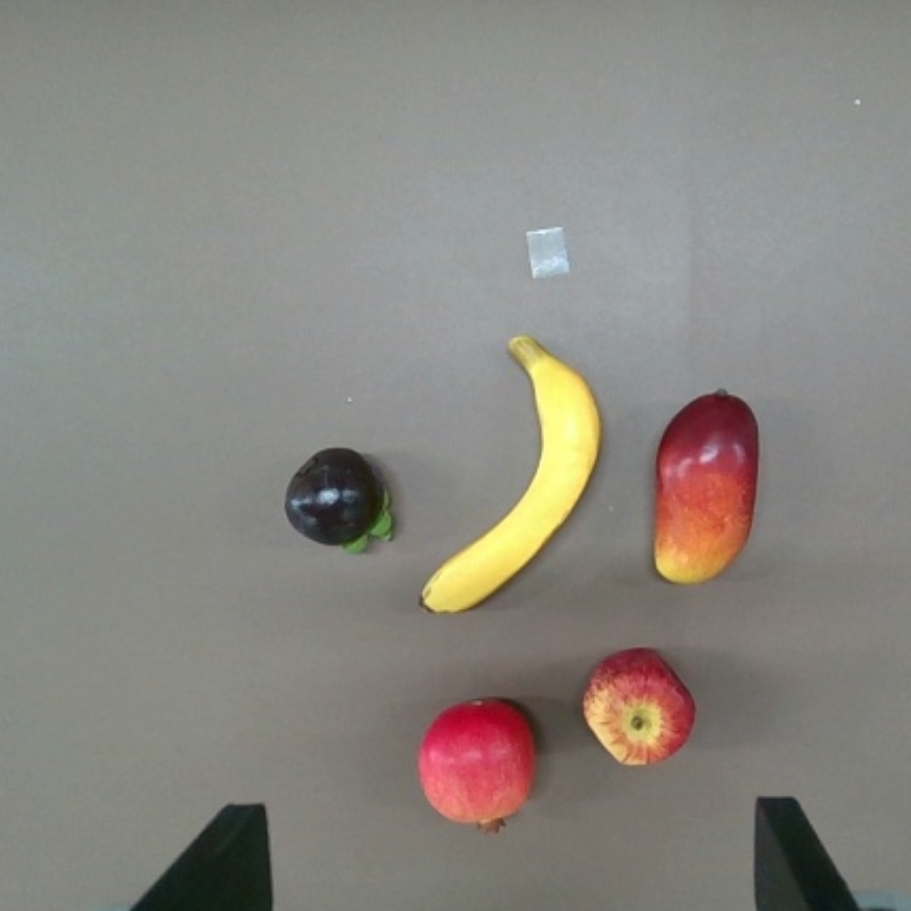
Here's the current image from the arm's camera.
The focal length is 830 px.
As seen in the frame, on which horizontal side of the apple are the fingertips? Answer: Left.
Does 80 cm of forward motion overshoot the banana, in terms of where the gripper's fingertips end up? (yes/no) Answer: Yes.
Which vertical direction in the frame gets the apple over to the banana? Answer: Up.
